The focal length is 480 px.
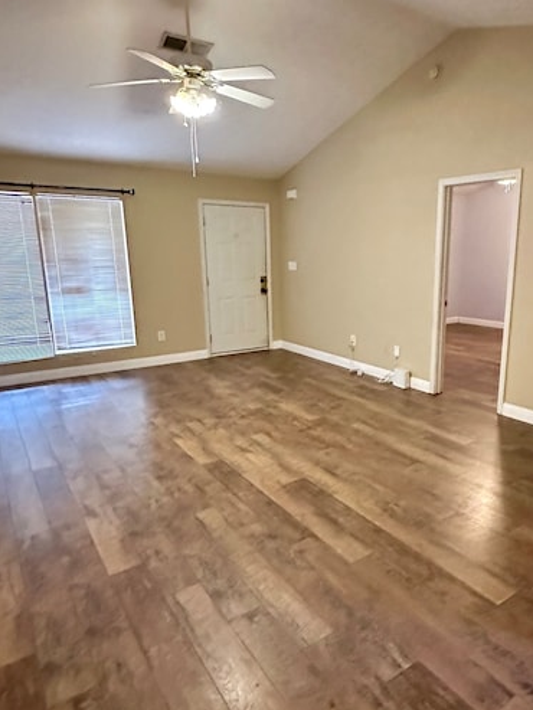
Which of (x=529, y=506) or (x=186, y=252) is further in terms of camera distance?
(x=186, y=252)

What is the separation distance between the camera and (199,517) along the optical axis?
2.65m

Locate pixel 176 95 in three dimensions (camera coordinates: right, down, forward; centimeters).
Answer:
(-46, -144, 279)

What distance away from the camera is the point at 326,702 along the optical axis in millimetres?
1505

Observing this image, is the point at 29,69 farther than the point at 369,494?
Yes

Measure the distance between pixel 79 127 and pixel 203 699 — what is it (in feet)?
15.3

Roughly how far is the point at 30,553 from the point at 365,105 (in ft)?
15.4

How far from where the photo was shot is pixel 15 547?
8.39 ft

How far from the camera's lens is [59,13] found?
327 centimetres

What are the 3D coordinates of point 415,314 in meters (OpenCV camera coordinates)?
(1.50, -0.39, 4.51)

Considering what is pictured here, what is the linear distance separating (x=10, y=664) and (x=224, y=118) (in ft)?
14.6

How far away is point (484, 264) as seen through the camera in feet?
25.8

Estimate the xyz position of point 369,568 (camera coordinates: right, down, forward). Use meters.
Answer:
(0.49, 0.97, 2.10)

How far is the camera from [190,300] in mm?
6234

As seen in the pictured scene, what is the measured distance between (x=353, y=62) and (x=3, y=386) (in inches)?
183

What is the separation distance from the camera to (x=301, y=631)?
180 centimetres

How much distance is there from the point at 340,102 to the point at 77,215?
9.93ft

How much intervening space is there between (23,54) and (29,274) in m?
2.31

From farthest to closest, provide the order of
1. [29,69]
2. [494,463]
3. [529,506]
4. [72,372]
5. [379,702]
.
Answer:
[72,372] → [29,69] → [494,463] → [529,506] → [379,702]

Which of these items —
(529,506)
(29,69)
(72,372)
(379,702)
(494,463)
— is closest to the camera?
(379,702)

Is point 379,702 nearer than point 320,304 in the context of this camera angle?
Yes

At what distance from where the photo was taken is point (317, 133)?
207 inches

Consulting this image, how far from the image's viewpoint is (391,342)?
16.0 feet
